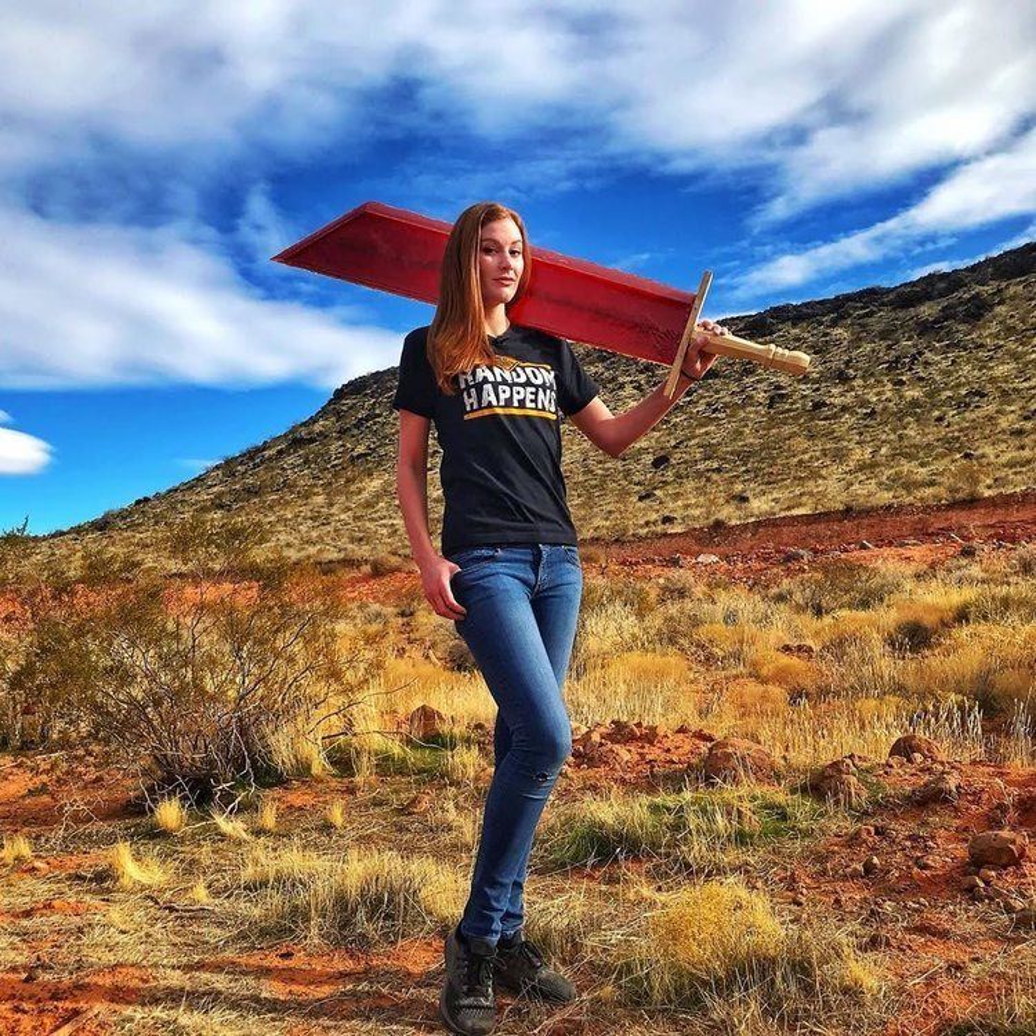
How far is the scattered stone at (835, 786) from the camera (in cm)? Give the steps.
Opposite edges: (805, 787), (864, 787)
True span ≈ 29.8 cm
Span in the image = 864 − 805 = 59 px
Focal length ≈ 890 px
Depth = focal length × true span / span in the image = 890 × 29.8 / 59 = 449.5 cm
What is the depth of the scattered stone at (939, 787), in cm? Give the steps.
Opposite edges: (912, 792), (960, 786)
True span ≈ 23.5 cm
Span in the image = √((960 − 912)² + (792 − 786)²) = 48 px
Depth = focal length × true span / span in the image = 890 × 23.5 / 48 = 435.7 cm
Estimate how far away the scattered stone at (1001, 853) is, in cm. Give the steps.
Opposite edges: (967, 851), (1027, 851)
True span ≈ 23.4 cm
Span in the image = 1027 − 967 = 60 px
Depth = focal length × true span / span in the image = 890 × 23.4 / 60 = 347.1 cm
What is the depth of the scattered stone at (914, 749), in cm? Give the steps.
Opposite edges: (888, 751), (941, 753)
True span ≈ 29.7 cm
Span in the image = √((941 − 888)² + (753 − 751)²) = 53 px
Depth = focal length × true span / span in the image = 890 × 29.7 / 53 = 498.7 cm
